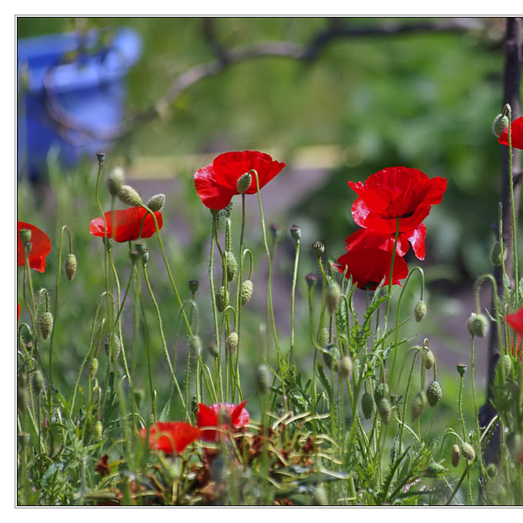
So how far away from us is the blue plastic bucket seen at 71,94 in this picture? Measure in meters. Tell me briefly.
Approximately 2.58 meters.

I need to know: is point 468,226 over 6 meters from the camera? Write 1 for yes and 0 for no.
0

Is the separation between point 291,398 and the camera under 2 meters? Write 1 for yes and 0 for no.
1

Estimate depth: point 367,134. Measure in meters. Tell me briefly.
3.19 meters, roughly.

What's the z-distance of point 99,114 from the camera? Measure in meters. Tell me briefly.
It's roughly 2.71 meters from the lens.

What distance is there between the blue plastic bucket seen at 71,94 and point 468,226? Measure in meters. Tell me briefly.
Just about 1.09 meters.

